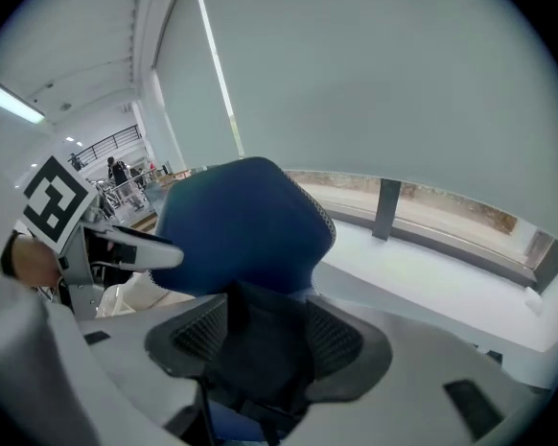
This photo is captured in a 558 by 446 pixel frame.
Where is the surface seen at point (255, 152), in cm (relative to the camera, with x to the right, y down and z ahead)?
(-13.3, -40.9, 78.5)

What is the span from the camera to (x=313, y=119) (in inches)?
18.77

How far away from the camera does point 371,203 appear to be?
2.284 feet

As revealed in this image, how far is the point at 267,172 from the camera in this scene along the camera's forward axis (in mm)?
295

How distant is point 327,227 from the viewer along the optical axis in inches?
11.73

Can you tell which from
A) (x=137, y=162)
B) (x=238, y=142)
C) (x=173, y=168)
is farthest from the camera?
(x=137, y=162)

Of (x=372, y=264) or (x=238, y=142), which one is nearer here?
(x=372, y=264)

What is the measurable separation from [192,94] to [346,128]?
4.329 feet

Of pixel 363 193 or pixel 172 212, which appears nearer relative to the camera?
pixel 172 212

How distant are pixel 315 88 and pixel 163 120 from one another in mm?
2367

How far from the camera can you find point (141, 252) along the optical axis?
112 mm

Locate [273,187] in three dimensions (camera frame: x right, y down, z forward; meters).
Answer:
(-0.011, -0.074, 0.294)

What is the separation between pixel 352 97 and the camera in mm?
348

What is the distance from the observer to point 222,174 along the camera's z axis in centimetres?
28.6

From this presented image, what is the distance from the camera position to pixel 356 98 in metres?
0.34

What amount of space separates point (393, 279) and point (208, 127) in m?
1.47

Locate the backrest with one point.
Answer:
(245, 226)

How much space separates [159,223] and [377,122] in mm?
667
